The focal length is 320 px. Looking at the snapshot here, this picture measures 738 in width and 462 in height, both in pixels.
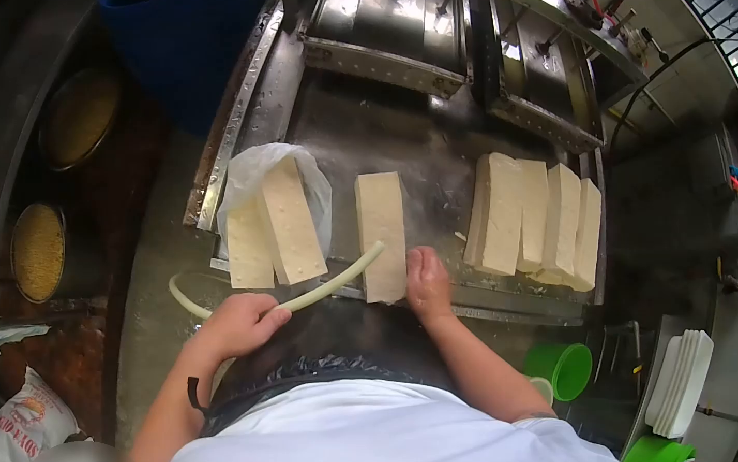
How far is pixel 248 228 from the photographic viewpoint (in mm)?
535

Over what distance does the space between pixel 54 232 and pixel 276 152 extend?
3.487 ft

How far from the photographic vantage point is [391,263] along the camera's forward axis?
1.878ft

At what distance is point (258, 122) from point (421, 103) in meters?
0.367

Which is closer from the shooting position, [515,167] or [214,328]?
[214,328]

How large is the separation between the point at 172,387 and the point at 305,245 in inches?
12.72

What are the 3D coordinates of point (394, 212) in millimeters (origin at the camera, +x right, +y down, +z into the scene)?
(47, -34, 571)

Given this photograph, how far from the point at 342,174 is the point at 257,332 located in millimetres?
347

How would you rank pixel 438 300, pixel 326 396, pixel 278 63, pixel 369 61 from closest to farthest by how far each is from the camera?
pixel 326 396 < pixel 438 300 < pixel 369 61 < pixel 278 63

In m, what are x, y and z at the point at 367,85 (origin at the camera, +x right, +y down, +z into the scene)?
(0.002, -0.332, 0.677)

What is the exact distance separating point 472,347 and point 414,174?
1.171 feet

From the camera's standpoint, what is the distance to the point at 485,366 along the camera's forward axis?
0.423 metres

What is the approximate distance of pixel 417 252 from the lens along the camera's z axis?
558 millimetres

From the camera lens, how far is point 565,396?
47.75 inches

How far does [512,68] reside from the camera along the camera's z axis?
0.641 metres

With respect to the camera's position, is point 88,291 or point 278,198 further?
point 88,291

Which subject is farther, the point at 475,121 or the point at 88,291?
the point at 88,291

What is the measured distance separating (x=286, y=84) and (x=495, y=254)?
56.8 cm

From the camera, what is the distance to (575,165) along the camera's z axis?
2.441 ft

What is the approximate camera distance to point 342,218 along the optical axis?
2.000 ft

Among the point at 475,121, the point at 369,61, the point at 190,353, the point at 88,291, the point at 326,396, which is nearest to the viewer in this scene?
the point at 326,396

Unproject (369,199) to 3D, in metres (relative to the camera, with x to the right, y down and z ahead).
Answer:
(0.001, -0.057, 0.569)

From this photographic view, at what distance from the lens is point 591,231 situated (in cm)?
60.0
